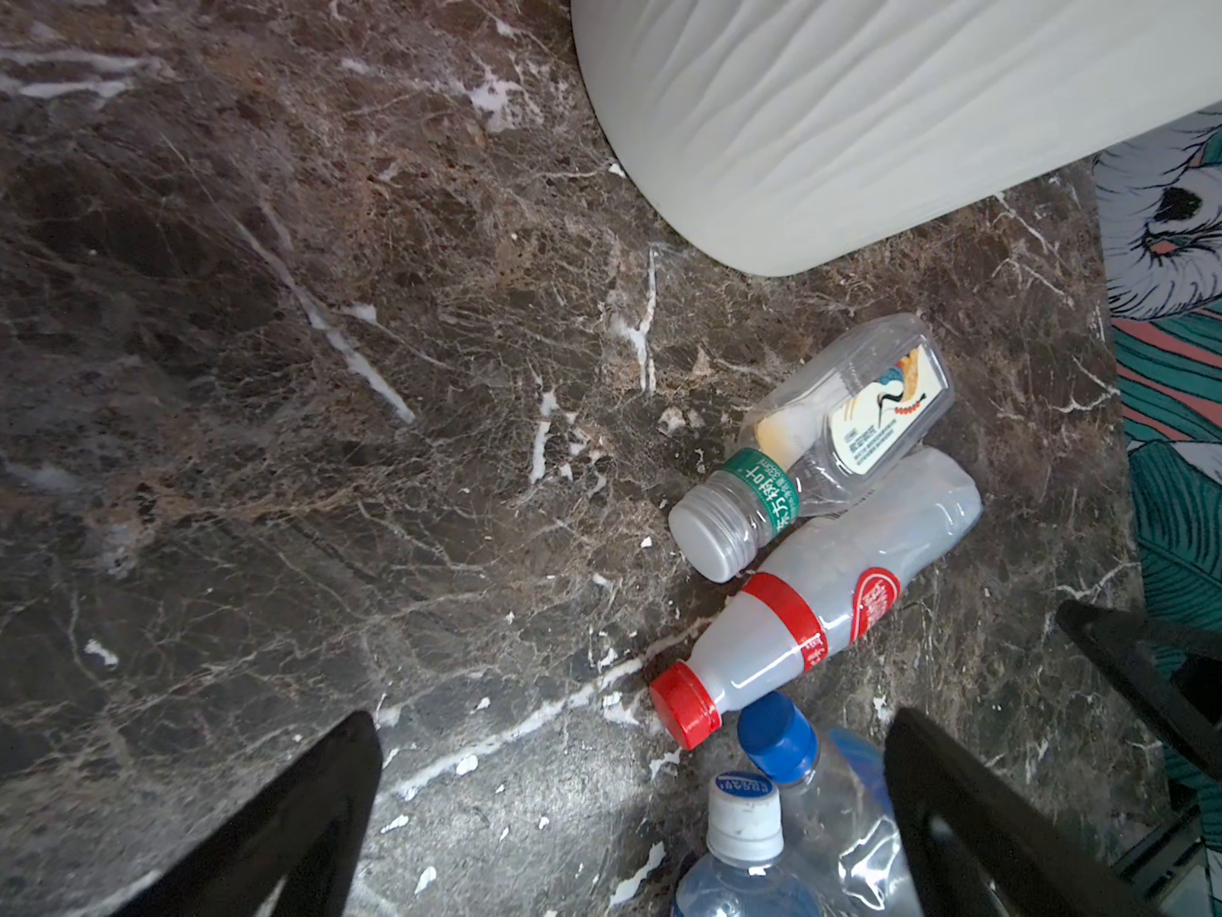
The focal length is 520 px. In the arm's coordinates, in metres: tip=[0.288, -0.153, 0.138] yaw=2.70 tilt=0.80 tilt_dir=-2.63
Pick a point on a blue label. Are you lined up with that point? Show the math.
Blue label: at (742, 785)
Where the gripper would land if lowered vertically: (456, 631)
Offset right in the picture ≈ 0.115 m
Offset up in the picture ≈ -0.064 m
Picture right, in the arm's axes = (cos(yaw), sin(yaw)) = (cos(2.70), sin(2.70)) = (-0.904, 0.427)
Picture up, in the arm's axes = (-sin(yaw), cos(yaw)) = (-0.427, -0.904)
Move = offset right × picture right + offset up × picture up = 0.115 × (-0.904, 0.427) + (-0.064) × (-0.427, -0.904) = (-0.077, 0.107) m
Goal = tip + move = (0.288, -0.153) + (-0.077, 0.107) = (0.211, -0.046) m
Length of the move = √((-0.077)² + 0.107²) = 0.132 m
Lined up (within 0.02 m)? 0.132 ≥ 0.02, so no
